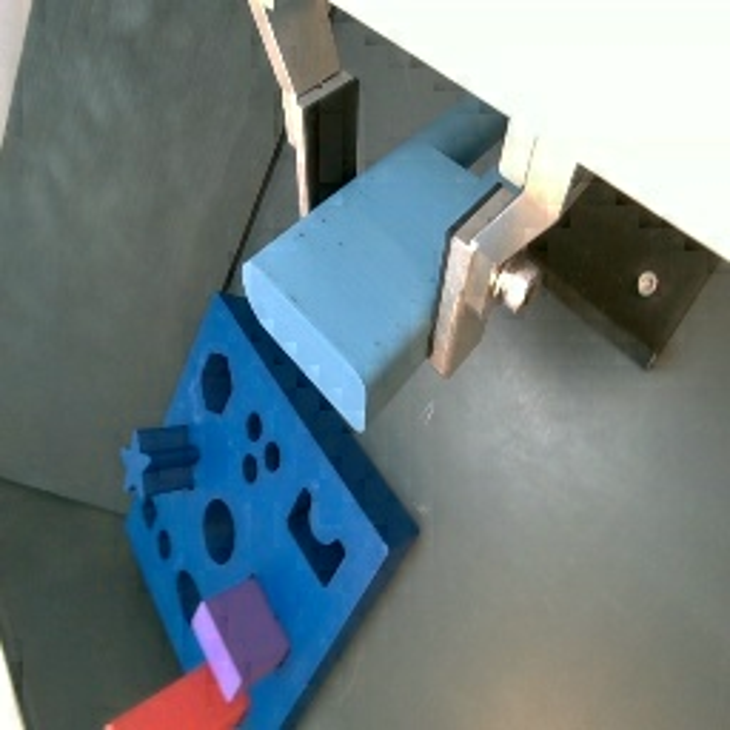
The distance from the camera to the spot at (477, 383) is 12.5 inches.
A straight line from the spot at (477, 383) to the spot at (252, 58) would be 11.2 inches long.
Straight-line distance, the spot at (605, 471) to the spot at (651, 218): 4.5 inches.
